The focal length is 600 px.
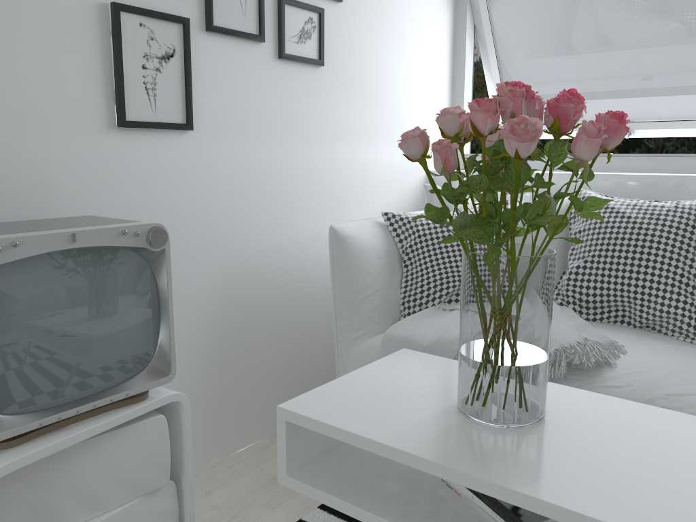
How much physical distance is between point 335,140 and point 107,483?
1448 millimetres

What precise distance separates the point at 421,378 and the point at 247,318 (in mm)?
863

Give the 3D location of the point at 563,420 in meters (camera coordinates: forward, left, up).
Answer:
(1.09, -0.39, -0.29)

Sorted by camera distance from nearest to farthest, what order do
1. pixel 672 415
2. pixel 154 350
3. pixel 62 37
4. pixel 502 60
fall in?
1. pixel 672 415
2. pixel 154 350
3. pixel 62 37
4. pixel 502 60

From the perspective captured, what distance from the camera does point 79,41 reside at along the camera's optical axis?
1.46 m

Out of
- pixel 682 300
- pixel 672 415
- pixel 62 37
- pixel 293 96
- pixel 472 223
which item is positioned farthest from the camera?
pixel 293 96

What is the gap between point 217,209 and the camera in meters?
1.85

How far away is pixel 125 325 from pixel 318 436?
451 mm

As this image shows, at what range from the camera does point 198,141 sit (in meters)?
1.77

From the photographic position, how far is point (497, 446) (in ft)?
3.26

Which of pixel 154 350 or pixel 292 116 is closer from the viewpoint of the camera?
pixel 154 350

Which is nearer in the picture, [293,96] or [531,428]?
[531,428]

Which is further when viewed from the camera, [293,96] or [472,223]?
[293,96]

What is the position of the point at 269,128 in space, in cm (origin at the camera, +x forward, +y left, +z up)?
(199, 26, 44)

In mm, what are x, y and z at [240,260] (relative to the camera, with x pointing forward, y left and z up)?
(1952, 347, 1)

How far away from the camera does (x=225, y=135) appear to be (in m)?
1.85

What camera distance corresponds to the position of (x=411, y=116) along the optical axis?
8.71 ft

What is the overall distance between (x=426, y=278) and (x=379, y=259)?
17 centimetres

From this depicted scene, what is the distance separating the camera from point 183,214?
5.76 feet

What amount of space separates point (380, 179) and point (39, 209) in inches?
55.4

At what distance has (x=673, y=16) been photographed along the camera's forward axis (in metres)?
2.44

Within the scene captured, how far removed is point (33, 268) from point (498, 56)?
8.20 feet

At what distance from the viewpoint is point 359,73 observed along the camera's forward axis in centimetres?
233
